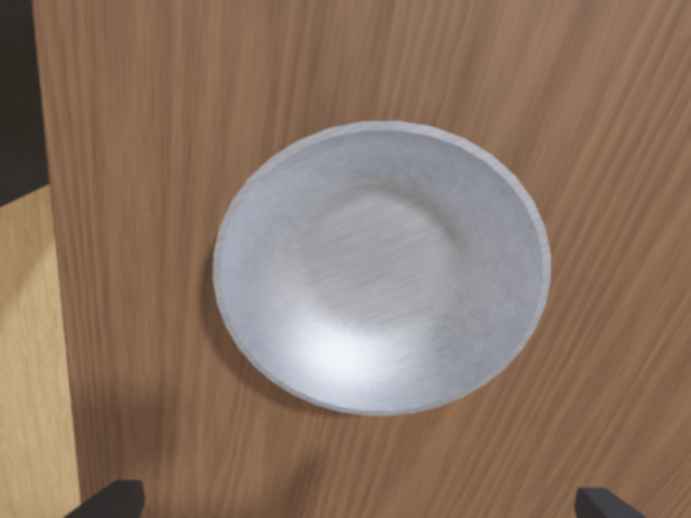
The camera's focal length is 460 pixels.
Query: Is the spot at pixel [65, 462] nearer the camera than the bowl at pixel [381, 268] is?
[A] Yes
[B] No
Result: [B] No
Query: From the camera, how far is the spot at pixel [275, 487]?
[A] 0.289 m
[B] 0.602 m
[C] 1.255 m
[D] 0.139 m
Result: [A] 0.289 m
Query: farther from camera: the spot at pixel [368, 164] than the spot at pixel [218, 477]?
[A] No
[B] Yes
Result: [A] No
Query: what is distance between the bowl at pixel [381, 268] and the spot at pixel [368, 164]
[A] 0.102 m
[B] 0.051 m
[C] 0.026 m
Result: [B] 0.051 m
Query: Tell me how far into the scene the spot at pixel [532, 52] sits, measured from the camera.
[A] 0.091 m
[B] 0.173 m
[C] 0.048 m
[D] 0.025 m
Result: [B] 0.173 m
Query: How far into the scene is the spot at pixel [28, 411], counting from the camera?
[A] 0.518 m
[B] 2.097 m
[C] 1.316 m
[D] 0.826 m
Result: [C] 1.316 m
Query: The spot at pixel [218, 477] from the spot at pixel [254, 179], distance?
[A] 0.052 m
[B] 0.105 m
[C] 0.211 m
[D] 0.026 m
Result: [C] 0.211 m
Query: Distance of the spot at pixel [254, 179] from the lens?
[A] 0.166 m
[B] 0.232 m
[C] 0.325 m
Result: [A] 0.166 m
